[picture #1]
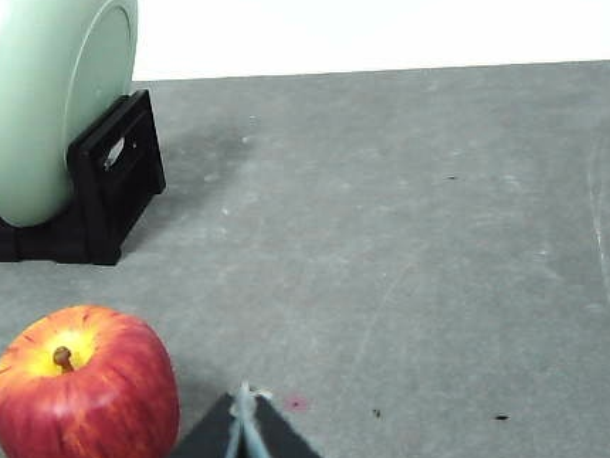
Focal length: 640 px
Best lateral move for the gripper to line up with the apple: left.
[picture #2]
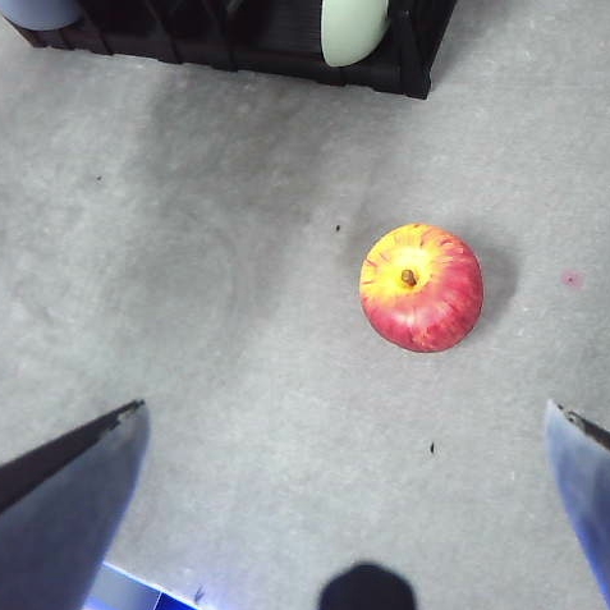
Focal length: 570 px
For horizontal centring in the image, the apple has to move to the left.
